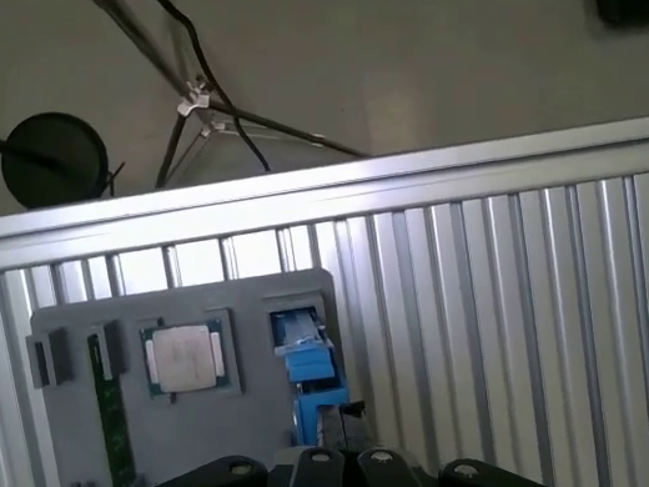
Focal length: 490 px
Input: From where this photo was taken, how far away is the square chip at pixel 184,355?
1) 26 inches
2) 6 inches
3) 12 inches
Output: 3)
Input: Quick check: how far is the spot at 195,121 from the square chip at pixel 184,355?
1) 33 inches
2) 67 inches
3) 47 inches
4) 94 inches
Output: 1)
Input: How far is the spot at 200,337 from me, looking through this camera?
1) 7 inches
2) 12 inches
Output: 2)
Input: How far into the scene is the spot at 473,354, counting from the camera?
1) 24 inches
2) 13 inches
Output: 2)
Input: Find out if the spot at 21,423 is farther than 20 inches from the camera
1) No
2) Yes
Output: 1)
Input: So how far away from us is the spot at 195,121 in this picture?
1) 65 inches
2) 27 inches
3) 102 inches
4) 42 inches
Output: 4)
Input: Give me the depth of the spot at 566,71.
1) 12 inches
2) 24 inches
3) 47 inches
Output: 3)
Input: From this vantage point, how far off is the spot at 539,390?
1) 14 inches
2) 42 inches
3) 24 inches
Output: 1)
